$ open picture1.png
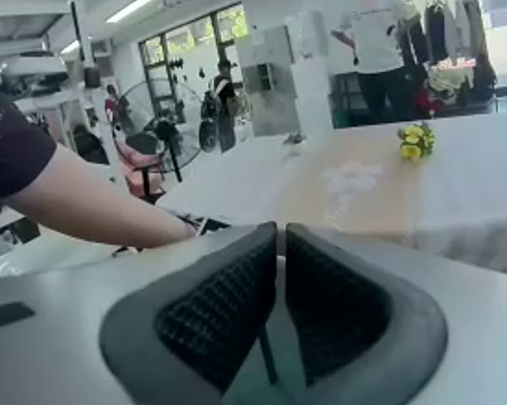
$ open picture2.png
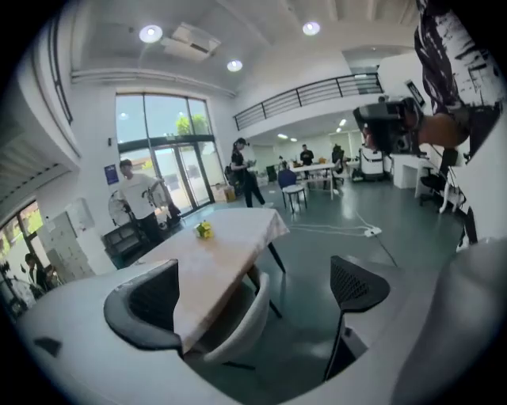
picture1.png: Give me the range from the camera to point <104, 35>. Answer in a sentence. Point <104, 35> is at a depth of 4.50m.
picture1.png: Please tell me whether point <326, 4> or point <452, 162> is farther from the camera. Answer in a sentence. From the camera's viewpoint, the farther of point <326, 4> and point <452, 162> is point <326, 4>.
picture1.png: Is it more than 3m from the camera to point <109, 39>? yes
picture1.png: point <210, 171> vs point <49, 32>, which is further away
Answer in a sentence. Between point <210, 171> and point <49, 32>, the object deeper in the scene is point <49, 32>.
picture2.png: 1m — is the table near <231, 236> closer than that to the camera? yes
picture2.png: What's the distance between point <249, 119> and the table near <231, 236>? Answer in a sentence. The Euclidean distance from point <249, 119> to the table near <231, 236> measures 5.75m.
